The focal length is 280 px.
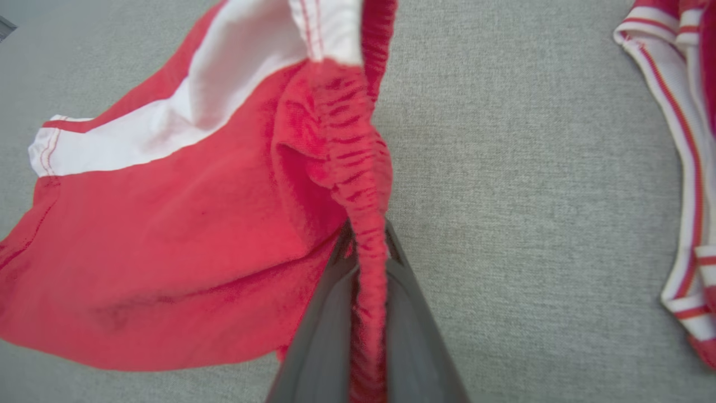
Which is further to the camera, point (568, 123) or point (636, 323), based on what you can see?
point (568, 123)

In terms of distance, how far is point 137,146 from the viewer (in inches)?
7.52

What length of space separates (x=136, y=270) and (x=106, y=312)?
0.109 ft

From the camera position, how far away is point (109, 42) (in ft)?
0.870

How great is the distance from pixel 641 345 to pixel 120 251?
0.903 feet

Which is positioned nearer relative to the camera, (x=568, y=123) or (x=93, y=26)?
(x=568, y=123)

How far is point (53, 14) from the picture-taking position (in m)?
0.343

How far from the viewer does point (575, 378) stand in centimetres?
11.0

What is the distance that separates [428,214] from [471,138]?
0.047 meters

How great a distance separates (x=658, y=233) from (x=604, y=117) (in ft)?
0.193

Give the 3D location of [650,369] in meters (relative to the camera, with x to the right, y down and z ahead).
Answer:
(0.119, 0.070, 0.105)

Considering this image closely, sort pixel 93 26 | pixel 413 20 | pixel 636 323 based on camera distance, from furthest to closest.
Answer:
pixel 93 26, pixel 413 20, pixel 636 323

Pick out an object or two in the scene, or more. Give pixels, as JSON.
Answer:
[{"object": "striped garment", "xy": [682, 140]}]

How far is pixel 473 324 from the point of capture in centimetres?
12.3

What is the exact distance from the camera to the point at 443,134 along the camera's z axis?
15.0cm

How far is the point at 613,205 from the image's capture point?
0.123m

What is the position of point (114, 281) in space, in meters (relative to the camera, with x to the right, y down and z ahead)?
(-0.147, 0.052, 0.166)

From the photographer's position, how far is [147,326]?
159 mm
